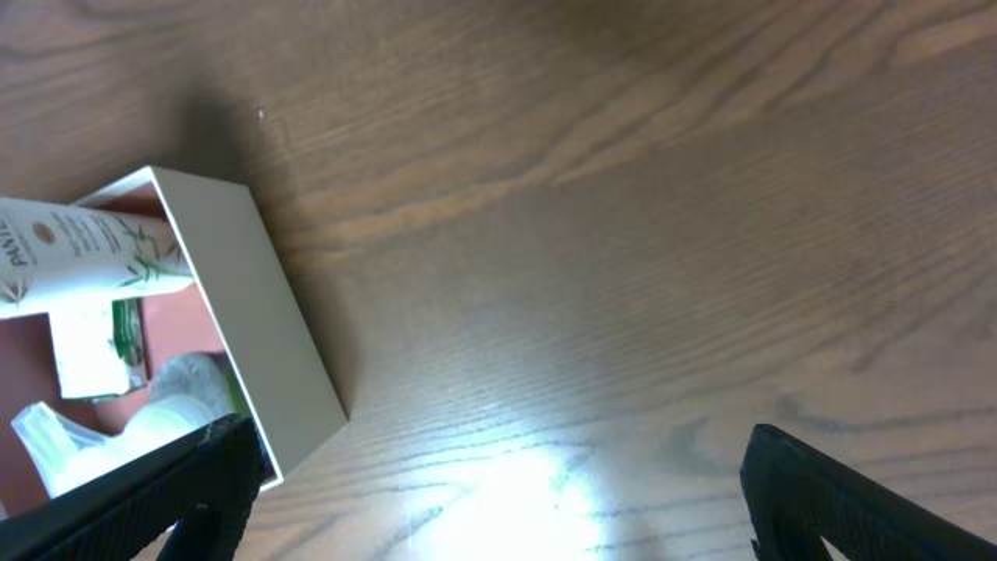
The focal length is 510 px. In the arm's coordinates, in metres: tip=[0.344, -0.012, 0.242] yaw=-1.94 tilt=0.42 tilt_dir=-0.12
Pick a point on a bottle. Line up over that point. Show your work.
Bottle: at (81, 254)
Spot straight below the gripper: (535, 322)
Gap right in the picture ≈ -0.226 m
Gap up in the picture ≈ 0.042 m
Picture right, in the arm's axes = (cos(yaw), sin(yaw)) = (cos(-1.94), sin(-1.94)) = (-0.361, -0.933)
Picture up, in the arm's axes = (-sin(yaw), cos(yaw)) = (0.933, -0.361)
Move = gap right * picture right + gap up * picture up = -0.226 * (-0.361, -0.933) + 0.042 * (0.933, -0.361) = (0.121, 0.196) m
Target = tip + move = (0.344, -0.012) + (0.121, 0.196) = (0.465, 0.184) m
Length of the move = sqrt(0.121^2 + 0.196^2) = 0.230 m
Lined up before the move (within 0.02 m)? 0.230 >= 0.02, so no
